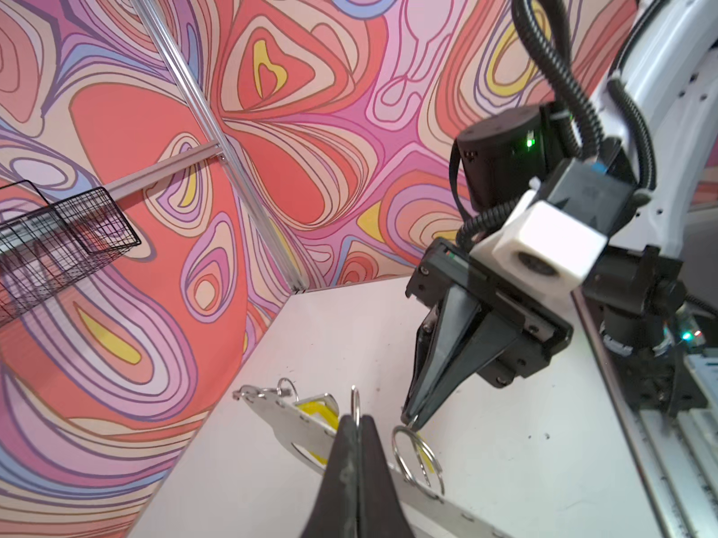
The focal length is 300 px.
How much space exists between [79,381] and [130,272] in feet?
0.646

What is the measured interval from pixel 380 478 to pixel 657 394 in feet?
1.516

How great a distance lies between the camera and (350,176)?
2.496 ft

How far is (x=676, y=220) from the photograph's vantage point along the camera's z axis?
0.336 meters

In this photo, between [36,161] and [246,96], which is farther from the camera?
[246,96]

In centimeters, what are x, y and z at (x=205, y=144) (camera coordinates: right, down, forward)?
(-40.7, -30.9, 78.7)

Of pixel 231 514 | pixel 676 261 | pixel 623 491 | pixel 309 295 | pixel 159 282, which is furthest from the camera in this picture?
pixel 309 295

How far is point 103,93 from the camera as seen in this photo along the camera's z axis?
0.603 meters

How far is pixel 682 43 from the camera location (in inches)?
10.19

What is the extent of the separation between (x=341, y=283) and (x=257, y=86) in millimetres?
550

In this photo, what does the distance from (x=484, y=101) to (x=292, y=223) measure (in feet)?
1.872

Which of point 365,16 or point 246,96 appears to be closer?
point 365,16

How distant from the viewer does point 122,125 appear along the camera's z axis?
2.049 ft

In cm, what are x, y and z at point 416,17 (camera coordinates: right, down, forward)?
(10.6, -43.5, 54.9)

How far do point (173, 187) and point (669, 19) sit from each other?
0.837 m

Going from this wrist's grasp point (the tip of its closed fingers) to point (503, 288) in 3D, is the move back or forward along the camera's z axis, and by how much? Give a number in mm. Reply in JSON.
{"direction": "forward", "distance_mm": 100}

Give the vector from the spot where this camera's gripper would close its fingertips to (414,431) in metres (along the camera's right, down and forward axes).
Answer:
(0.033, 0.037, 0.077)

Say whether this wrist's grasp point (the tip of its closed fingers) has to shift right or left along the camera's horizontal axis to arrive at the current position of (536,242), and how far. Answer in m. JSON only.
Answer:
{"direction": "right", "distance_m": 0.076}

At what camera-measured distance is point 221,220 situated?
31.83 inches

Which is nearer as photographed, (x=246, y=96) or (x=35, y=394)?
(x=35, y=394)

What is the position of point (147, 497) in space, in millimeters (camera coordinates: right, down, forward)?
(-395, 398, 563)

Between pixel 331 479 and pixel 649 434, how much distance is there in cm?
44.9

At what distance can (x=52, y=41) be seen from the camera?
54.3 centimetres

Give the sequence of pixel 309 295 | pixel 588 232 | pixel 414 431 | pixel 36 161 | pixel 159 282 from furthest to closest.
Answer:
pixel 309 295
pixel 159 282
pixel 36 161
pixel 414 431
pixel 588 232

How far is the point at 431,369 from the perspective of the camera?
175 mm

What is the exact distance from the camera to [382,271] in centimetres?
89.4

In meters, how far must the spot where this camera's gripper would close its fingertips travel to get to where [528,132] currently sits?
0.206
